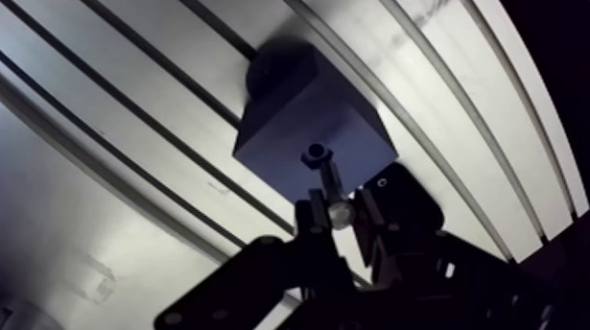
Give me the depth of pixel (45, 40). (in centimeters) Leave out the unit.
24
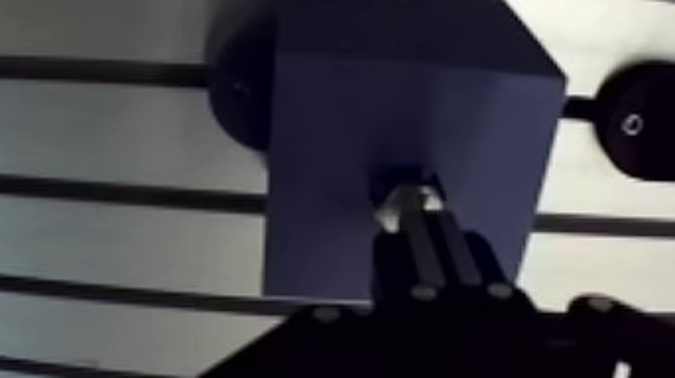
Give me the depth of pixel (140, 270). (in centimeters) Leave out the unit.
30
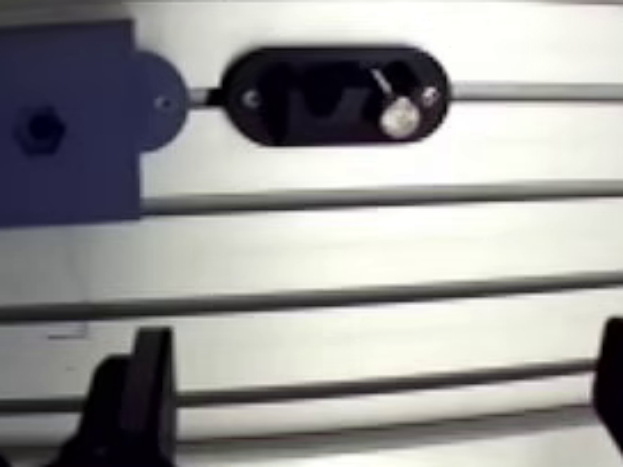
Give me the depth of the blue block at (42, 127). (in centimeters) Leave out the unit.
32
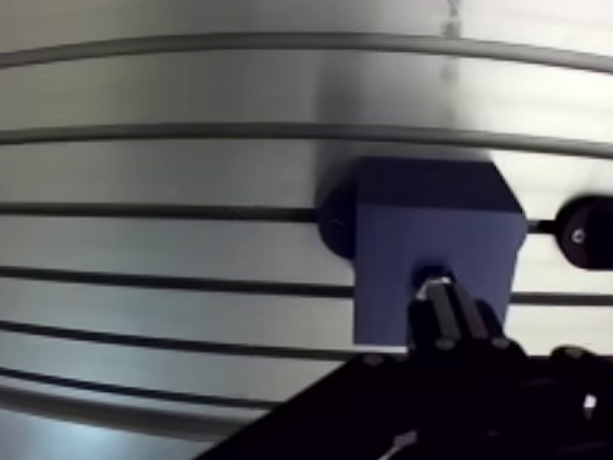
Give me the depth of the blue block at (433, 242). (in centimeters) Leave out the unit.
24
